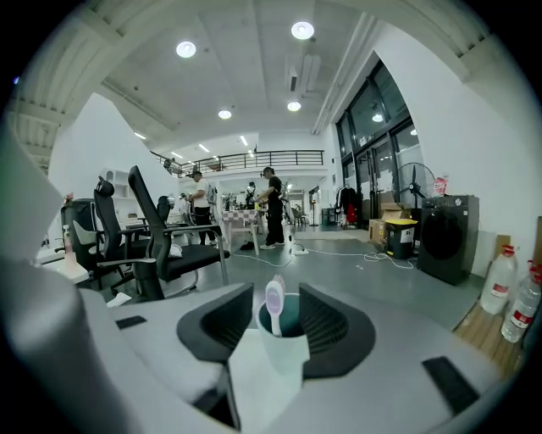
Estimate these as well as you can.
Input: Of the spot at (212, 118) and the spot at (174, 193), which sits deeper in the scene?
1. the spot at (174, 193) 2. the spot at (212, 118)
Output: 2. the spot at (212, 118)
Input: So which is further, the spot at (333, 246) or the spot at (306, 238)?
1. the spot at (306, 238) 2. the spot at (333, 246)
Output: 1. the spot at (306, 238)
Input: Tell me the distance from the viewpoint to the spot at (264, 125).
1. 51.63 meters 2. 24.65 meters 3. 11.77 meters 4. 5.62 meters
Output: 4. 5.62 meters
Input: In three-dimensional space, how far apart are the spot at (174, 193) and the spot at (372, 222)?
1. 6.06 meters 2. 12.99 meters
Output: 1. 6.06 meters
Input: what depth is the spot at (372, 222) at
1. 3.45 meters 2. 1.51 meters 3. 2.28 meters
Output: 3. 2.28 meters
Input: Could you estimate how far the spot at (350, 147) is from the camera?
1. 4.11 meters 2. 7.97 meters
Output: 1. 4.11 meters
